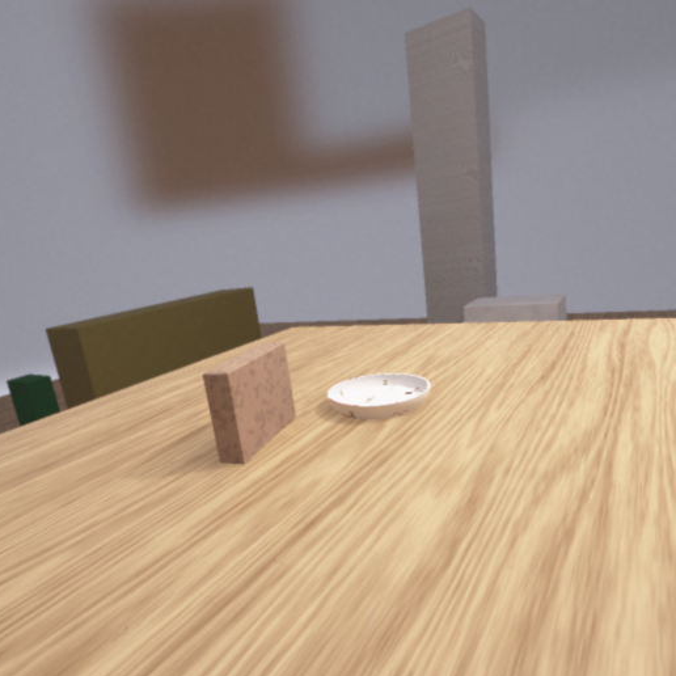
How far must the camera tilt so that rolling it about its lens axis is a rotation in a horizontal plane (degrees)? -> 79
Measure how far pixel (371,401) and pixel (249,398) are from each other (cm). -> 8.6
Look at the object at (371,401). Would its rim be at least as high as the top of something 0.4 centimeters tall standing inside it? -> Yes
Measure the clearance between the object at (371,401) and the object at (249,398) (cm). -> 2.1
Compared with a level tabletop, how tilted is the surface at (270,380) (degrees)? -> 90
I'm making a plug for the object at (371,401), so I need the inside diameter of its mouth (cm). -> 6.0
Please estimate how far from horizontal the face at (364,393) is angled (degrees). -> 2
